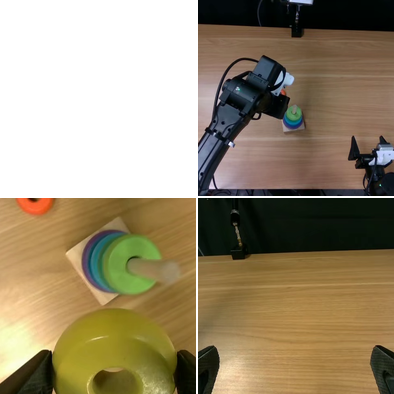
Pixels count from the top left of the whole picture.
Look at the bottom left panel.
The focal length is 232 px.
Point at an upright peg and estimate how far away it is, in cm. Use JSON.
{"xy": [150, 268], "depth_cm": 15.0}
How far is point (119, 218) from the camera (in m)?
0.29
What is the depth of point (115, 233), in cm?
24.4
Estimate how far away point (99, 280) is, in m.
0.24
